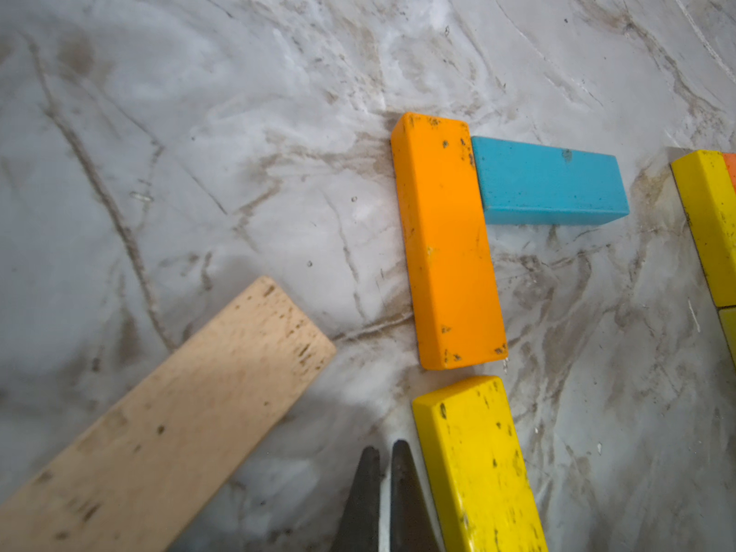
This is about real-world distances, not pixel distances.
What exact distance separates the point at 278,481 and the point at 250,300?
0.050 metres

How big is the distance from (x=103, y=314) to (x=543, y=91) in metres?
0.213

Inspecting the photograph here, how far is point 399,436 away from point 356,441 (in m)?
0.015

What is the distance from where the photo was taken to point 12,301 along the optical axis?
0.077 meters

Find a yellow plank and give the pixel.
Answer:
(479, 468)

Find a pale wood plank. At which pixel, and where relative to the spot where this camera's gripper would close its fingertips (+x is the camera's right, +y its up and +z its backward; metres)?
(166, 431), offset (-0.048, 0.021, 0.023)

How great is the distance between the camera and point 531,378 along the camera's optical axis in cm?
12.6

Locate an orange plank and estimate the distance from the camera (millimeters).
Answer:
(446, 238), 109 millimeters

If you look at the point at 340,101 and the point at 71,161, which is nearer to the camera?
the point at 71,161

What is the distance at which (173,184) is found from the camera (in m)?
0.095

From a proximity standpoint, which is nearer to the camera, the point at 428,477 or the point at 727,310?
the point at 428,477

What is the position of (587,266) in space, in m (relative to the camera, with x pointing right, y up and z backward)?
(0.110, 0.004, -0.153)

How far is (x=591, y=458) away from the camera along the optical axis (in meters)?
0.128

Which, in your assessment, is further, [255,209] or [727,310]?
[727,310]

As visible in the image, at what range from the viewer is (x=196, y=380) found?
74 millimetres

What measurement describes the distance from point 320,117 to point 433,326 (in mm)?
82

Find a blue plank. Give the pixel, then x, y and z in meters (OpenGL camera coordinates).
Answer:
(549, 184), at (0.078, 0.037, -0.133)

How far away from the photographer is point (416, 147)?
0.370ft

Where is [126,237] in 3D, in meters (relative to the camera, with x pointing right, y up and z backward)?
(-0.067, 0.010, -0.088)

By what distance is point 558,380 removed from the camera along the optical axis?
0.429 ft

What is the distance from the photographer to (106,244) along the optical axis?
0.086 metres
